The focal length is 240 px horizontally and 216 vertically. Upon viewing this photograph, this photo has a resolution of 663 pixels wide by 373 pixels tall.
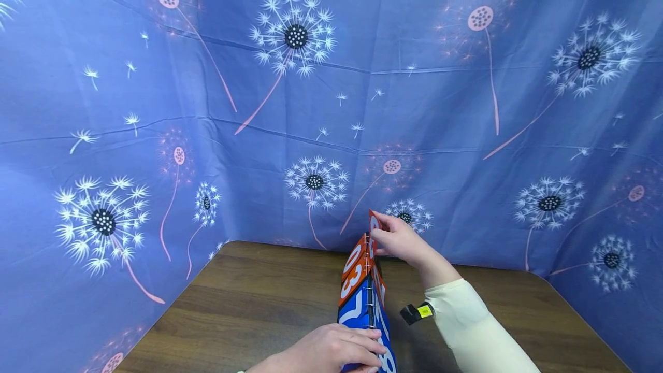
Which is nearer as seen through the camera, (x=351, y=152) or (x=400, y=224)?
(x=400, y=224)

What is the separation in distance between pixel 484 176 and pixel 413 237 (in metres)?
0.349

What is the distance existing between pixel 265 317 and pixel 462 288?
44.0 centimetres

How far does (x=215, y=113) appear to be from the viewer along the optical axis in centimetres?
61.6

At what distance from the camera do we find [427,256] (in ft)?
1.301

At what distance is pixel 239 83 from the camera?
575 millimetres

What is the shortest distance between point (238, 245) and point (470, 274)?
75.7 centimetres

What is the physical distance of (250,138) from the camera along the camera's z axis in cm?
63.7

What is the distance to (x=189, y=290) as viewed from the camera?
63.9 centimetres

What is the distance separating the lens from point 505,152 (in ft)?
1.933

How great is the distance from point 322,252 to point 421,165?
1.475ft

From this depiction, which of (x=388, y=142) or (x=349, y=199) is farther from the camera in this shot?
(x=349, y=199)

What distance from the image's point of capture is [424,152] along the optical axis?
59.1 centimetres

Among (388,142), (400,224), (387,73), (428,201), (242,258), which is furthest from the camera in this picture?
(242,258)

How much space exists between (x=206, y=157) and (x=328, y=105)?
36.6 cm

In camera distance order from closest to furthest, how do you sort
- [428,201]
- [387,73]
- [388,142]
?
[387,73] < [388,142] < [428,201]

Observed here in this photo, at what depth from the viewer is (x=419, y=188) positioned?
0.638 meters

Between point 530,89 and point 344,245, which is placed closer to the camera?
point 530,89

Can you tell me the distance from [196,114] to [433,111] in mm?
577

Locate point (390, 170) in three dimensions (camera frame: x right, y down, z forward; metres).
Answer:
(0.166, -0.046, 0.610)

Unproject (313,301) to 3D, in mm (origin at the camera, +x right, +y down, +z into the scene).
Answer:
(-29, 323, 613)

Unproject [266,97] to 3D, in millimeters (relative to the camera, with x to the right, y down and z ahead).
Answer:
(-143, -240, 579)

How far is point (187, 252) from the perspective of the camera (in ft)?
2.044
